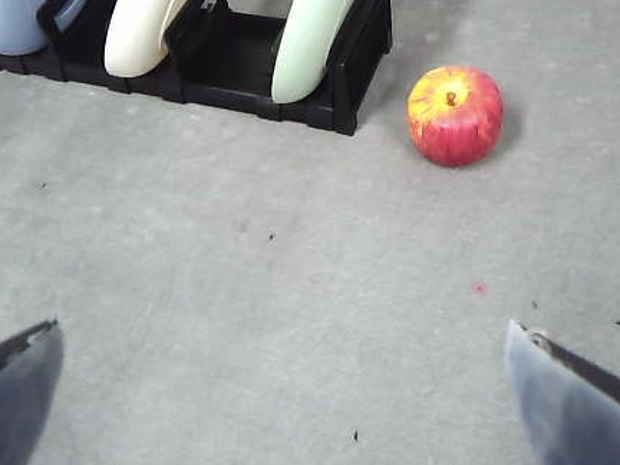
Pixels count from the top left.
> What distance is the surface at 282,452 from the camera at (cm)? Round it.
41
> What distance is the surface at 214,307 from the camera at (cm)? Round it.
47
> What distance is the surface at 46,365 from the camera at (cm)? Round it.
12
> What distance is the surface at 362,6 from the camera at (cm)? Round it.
52
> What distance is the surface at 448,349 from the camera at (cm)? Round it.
43
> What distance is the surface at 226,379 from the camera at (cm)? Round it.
44
